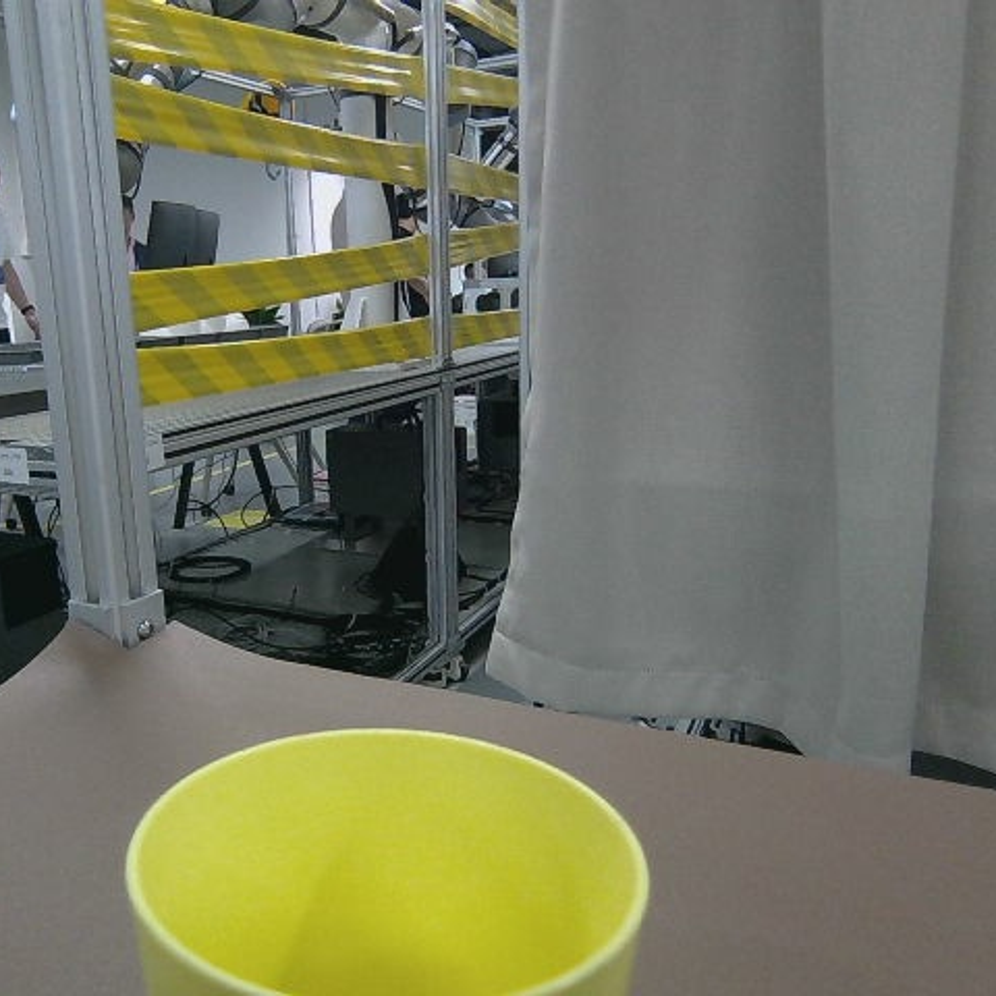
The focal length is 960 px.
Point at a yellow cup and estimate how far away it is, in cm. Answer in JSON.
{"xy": [345, 862], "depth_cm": 18.1}
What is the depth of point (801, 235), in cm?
85.2
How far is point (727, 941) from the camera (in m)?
0.259
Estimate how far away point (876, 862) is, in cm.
28.8
